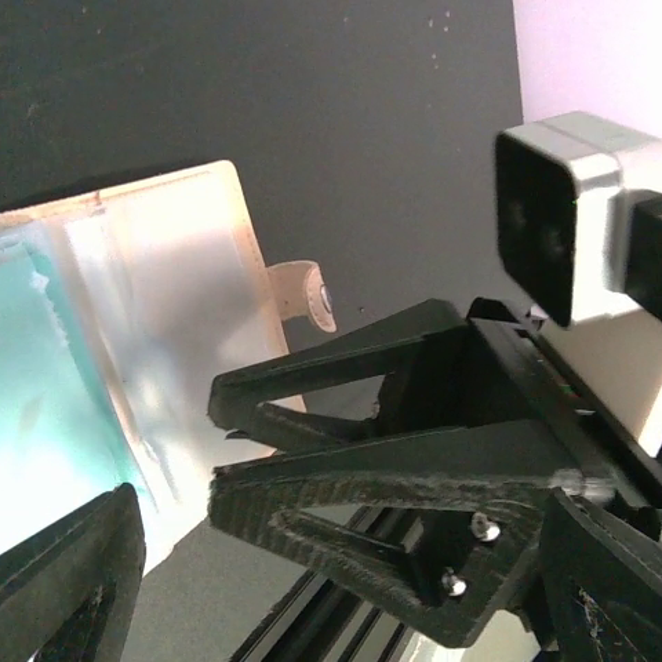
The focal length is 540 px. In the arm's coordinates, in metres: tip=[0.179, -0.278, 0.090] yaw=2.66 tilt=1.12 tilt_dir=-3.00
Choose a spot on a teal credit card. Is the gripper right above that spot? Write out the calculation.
Teal credit card: at (11, 437)
Spot straight below the gripper: (87, 483)
Error right in the picture ≈ -0.019 m
Error up in the picture ≈ 0.014 m
Picture right, in the arm's axes = (cos(yaw), sin(yaw)) = (cos(2.66), sin(2.66)) = (-0.886, 0.463)
Picture up, in the arm's axes = (-sin(yaw), cos(yaw)) = (-0.463, -0.886)
Move = error right × picture right + error up × picture up = -0.019 × (-0.886, 0.463) + 0.014 × (-0.463, -0.886) = (0.010, -0.021) m
Target = tip + move = (0.179, -0.278) + (0.010, -0.021) = (0.189, -0.299) m
Length of the move = √(0.010² + (-0.021)²) = 0.023 m
Lined up (within 0.02 m)? 0.023 ≥ 0.02, so no
